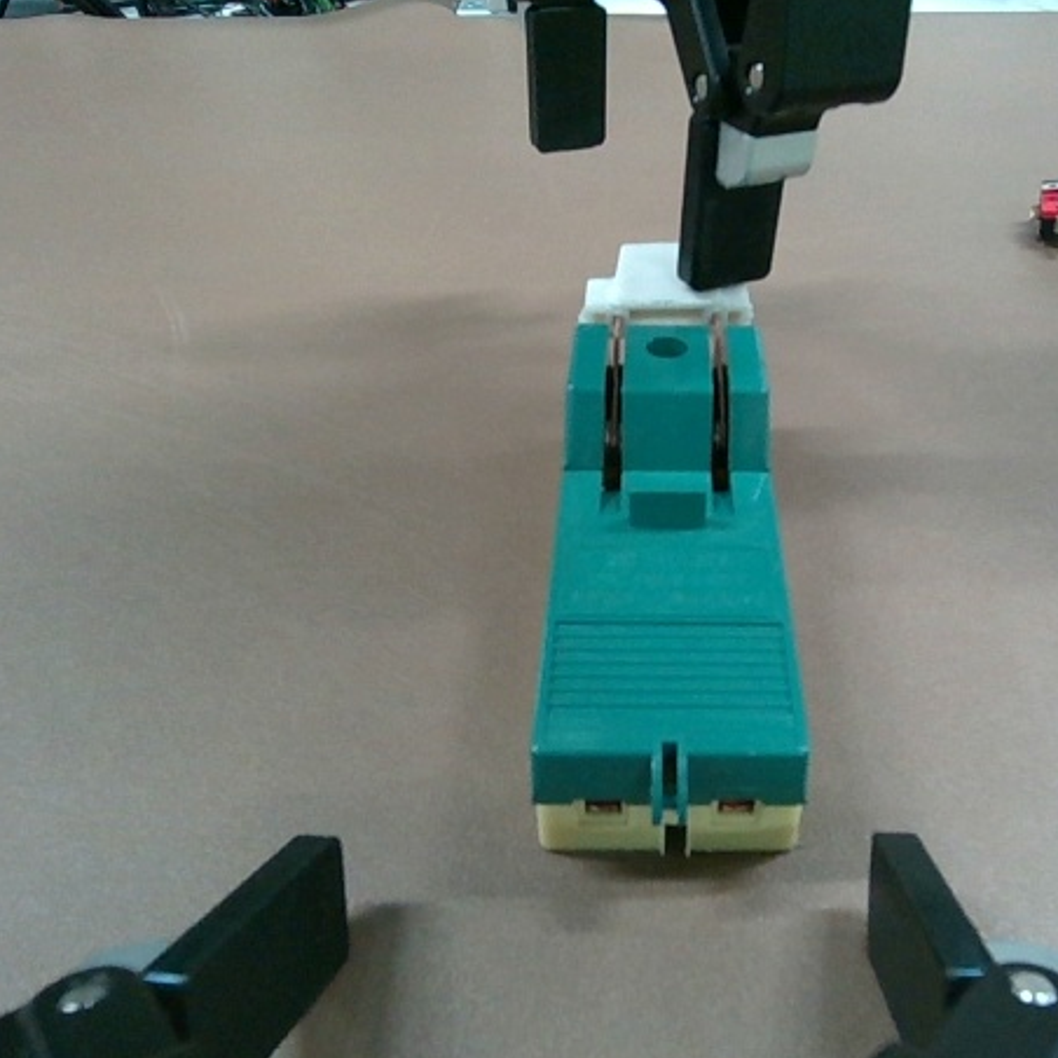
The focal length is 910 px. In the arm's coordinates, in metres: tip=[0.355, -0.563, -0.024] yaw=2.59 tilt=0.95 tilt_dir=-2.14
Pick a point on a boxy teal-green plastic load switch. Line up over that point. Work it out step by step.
Boxy teal-green plastic load switch: pixel (665, 651)
Spot straight below the gripper: (603, 886)
Error right in the picture ≈ 0.011 m
Error up in the picture ≈ 0.018 m
Picture right, in the arm's axes = (cos(yaw), sin(yaw)) = (cos(2.59), sin(2.59)) = (-0.852, 0.524)
Picture up, in the arm's axes = (-sin(yaw), cos(yaw)) = (-0.524, -0.852)
Move = error right × picture right + error up × picture up = 0.011 × (-0.852, 0.524) + 0.018 × (-0.524, -0.852) = (-0.019, -0.010) m
Target = tip + move = (0.355, -0.563) + (-0.019, -0.010) = (0.336, -0.573) m
Length of the move = √((-0.019)² + (-0.010)²) = 0.021 m
Lined up already (within 0.02 m)? 0.021 ≥ 0.02, so no
